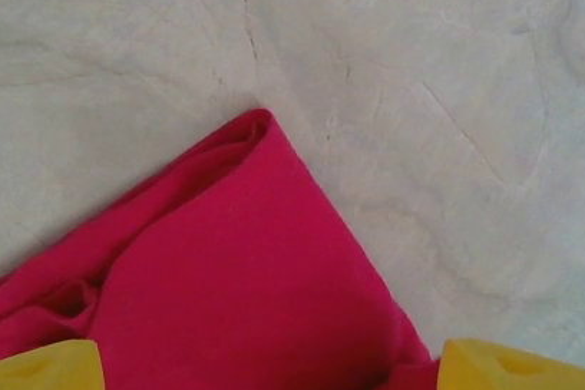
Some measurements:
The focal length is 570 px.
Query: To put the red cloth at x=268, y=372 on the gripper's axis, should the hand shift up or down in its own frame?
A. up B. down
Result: B. down
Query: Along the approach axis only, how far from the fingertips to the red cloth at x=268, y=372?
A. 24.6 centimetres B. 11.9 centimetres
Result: B. 11.9 centimetres
